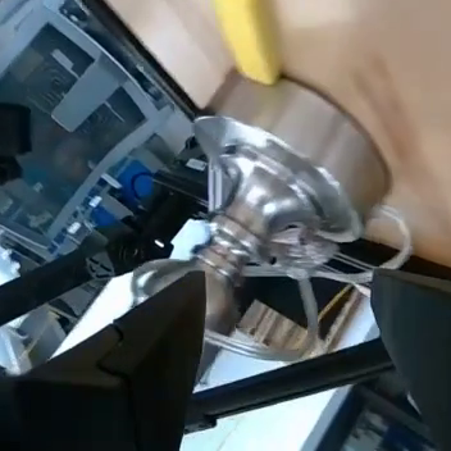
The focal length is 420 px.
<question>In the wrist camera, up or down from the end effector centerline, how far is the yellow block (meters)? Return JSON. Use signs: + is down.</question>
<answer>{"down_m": -0.065}</answer>
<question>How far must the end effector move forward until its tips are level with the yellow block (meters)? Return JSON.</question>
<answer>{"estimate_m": 0.112}</answer>
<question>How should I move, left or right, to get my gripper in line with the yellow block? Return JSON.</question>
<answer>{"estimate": "left"}</answer>
